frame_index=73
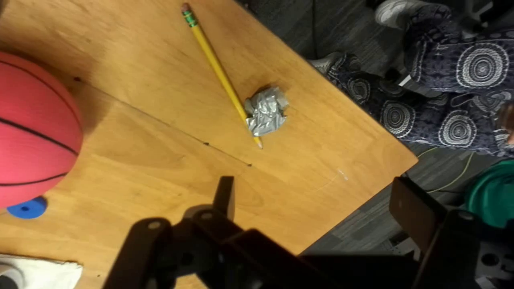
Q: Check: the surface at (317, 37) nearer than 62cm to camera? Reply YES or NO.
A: NO
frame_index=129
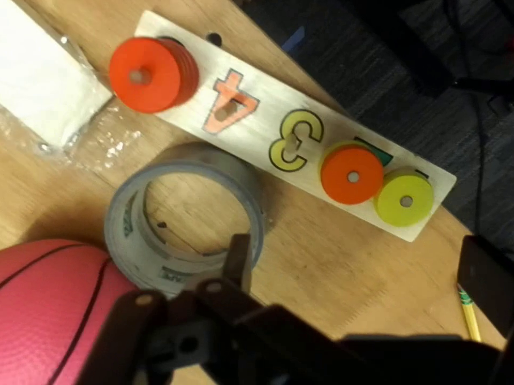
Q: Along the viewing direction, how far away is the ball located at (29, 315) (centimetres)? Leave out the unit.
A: 19.4
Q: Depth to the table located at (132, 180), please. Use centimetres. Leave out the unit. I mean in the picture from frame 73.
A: 36.2
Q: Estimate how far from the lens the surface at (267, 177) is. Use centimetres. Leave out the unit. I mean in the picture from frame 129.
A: 26.2
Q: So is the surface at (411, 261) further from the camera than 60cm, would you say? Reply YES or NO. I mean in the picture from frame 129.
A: NO
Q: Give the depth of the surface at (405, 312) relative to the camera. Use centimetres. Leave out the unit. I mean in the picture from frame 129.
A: 29.1
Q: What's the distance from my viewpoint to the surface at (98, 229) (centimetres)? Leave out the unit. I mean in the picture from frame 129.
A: 28.4
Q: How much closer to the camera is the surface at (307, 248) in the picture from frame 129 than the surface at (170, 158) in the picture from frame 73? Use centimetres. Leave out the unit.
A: 7.5
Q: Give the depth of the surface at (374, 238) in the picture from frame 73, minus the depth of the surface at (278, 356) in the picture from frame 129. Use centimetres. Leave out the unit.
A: 223.4
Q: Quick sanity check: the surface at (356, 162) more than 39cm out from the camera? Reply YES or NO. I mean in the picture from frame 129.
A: NO
